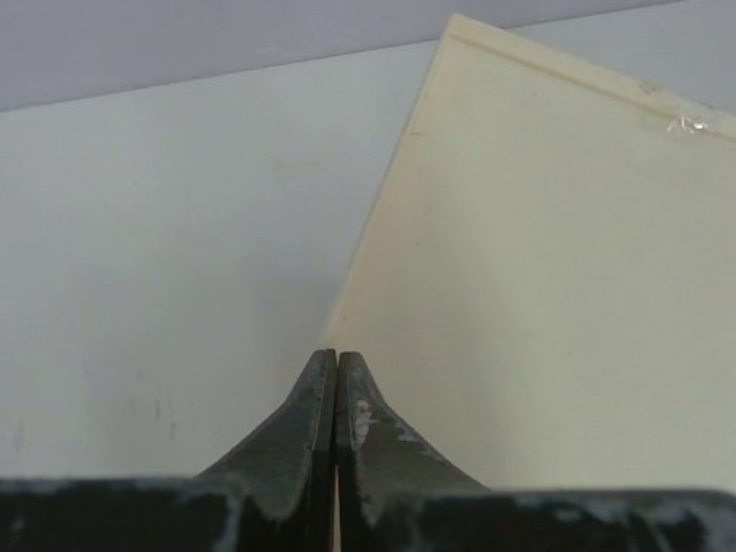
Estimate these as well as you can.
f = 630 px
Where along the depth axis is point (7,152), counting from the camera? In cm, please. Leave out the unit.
41.9
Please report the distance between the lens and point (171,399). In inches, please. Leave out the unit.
14.7
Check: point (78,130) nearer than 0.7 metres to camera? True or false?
True
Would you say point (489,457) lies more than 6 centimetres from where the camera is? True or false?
True
